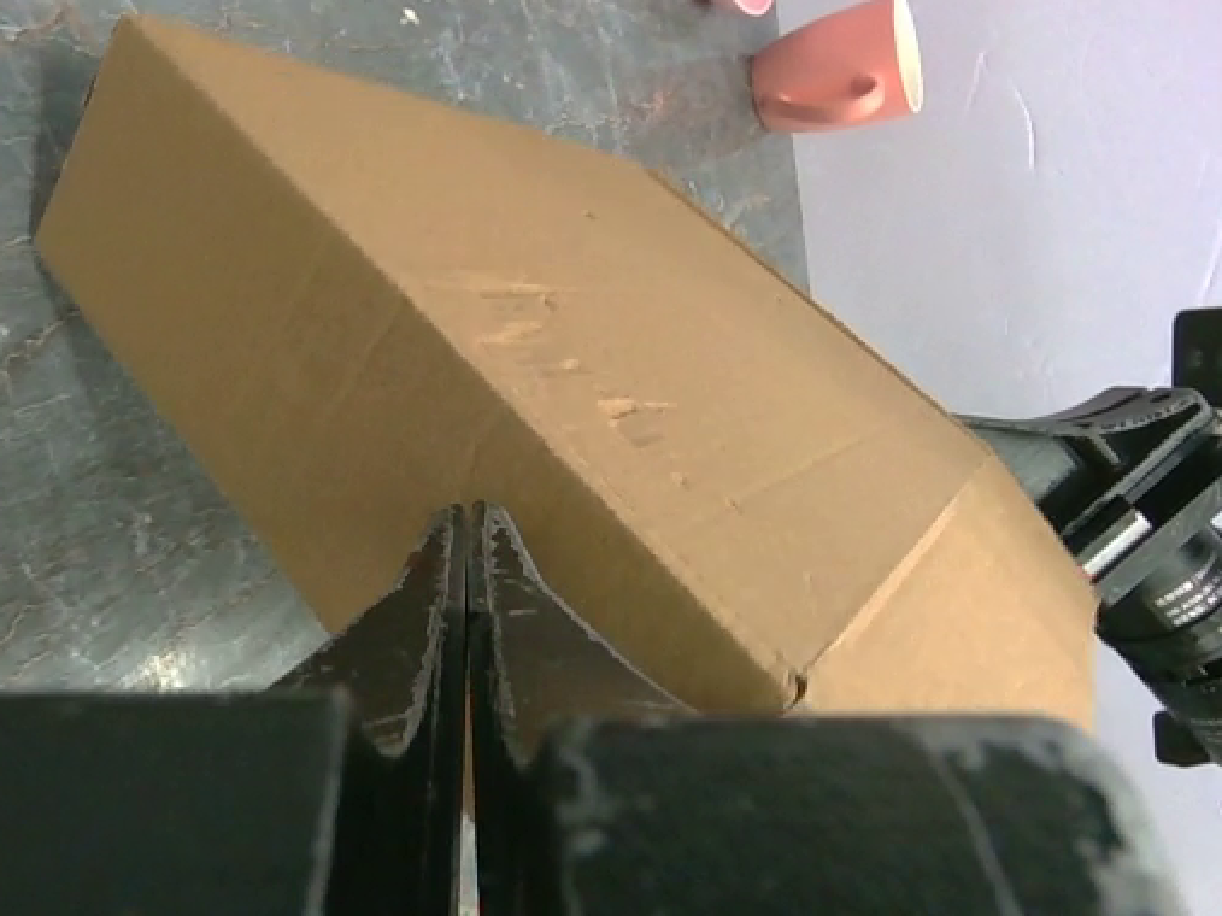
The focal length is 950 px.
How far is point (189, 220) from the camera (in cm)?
18.8
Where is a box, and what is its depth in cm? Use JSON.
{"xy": [398, 304], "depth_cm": 16.0}
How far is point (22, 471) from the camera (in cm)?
21.4
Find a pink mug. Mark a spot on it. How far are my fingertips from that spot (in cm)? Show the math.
Where the fingertips would meet: at (467, 521), depth ≈ 14.9 cm
Pink mug: at (847, 68), depth ≈ 62.7 cm
Forward = object depth - fingertip depth = 62.7 - 14.9 = 47.8 cm
Right of the fingertips ≈ 24.8 cm
Down from the fingertips ≈ -24.2 cm
Straight-line distance = √(forward² + right² + down²) = √(47.8² + 24.8² + (-24.2)²) = 59.0 cm
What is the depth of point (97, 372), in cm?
23.2
